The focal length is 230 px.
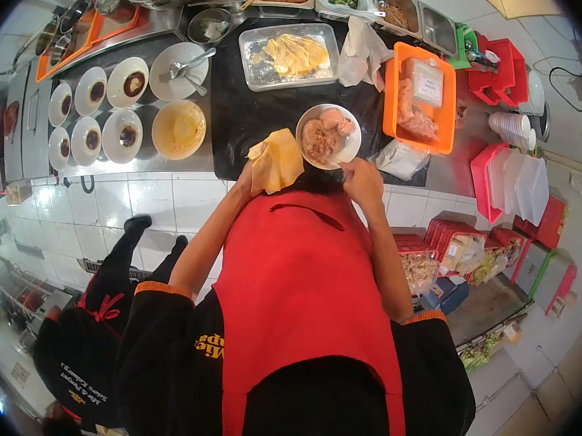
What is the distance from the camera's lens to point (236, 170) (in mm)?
602

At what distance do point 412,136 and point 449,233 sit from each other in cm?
142.1

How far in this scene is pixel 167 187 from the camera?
140.0cm

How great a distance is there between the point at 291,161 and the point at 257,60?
0.299m

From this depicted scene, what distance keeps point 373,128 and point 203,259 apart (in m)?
0.564

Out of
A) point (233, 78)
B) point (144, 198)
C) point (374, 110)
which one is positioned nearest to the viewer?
point (233, 78)

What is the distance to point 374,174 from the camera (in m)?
0.463

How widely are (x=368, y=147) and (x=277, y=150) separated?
28.1 cm

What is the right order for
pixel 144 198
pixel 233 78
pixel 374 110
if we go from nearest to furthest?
pixel 233 78 → pixel 374 110 → pixel 144 198

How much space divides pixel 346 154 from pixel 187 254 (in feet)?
1.495

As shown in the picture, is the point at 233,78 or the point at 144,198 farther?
the point at 144,198

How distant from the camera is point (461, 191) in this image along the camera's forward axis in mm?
690

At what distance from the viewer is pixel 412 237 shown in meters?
1.748

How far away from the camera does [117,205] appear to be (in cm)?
140.2

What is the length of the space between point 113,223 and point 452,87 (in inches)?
87.05

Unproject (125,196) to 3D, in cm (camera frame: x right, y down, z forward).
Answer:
(-127.4, -16.5, 138.6)

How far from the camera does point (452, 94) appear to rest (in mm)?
469

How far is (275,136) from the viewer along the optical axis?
503 mm

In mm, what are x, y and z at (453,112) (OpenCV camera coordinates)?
(491, -318, 488)

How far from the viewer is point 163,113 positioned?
48.6 centimetres

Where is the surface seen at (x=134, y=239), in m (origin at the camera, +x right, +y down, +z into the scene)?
(-1.038, 0.140, 1.220)
